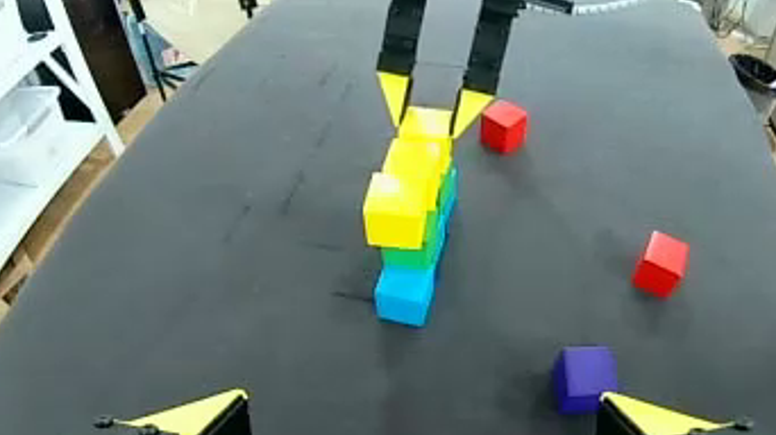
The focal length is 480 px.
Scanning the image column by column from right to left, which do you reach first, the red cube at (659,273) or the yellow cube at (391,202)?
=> the red cube
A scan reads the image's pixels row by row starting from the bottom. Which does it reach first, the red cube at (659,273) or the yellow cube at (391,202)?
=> the red cube
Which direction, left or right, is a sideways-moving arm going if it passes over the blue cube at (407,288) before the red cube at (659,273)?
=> right
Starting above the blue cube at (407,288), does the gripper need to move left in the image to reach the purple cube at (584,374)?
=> no
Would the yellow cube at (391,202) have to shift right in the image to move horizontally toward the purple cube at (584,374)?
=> yes
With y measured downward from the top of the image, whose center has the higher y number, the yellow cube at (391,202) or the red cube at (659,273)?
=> the red cube
